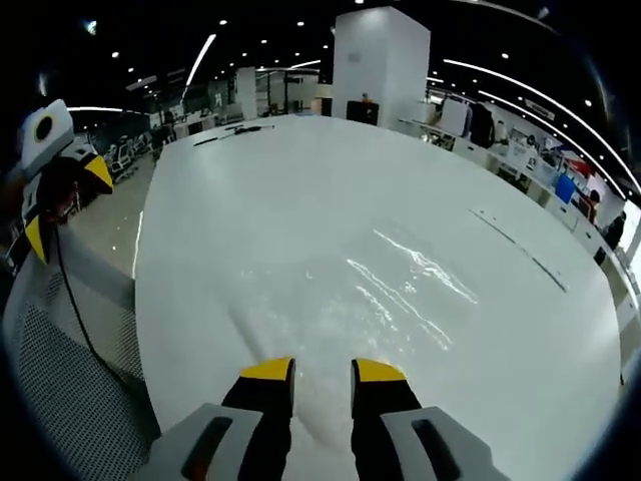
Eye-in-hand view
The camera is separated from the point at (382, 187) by 40.3 cm.
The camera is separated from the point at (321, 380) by 14.8 cm.
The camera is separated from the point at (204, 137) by 90.1 cm.
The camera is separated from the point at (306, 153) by 55.9 cm.
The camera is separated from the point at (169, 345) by 15.3 cm.
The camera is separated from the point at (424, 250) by 26.7 cm.
